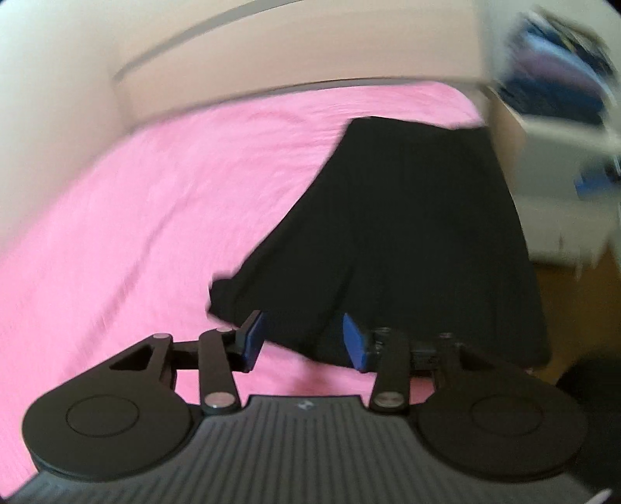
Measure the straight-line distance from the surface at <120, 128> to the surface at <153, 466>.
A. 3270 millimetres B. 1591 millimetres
B.
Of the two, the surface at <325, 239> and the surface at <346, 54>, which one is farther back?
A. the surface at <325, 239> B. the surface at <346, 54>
B.
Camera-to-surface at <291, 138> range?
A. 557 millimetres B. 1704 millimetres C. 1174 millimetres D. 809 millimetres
A.
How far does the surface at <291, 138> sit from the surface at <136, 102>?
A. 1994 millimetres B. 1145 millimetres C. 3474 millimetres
B.
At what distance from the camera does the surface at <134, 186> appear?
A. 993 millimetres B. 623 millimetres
B.
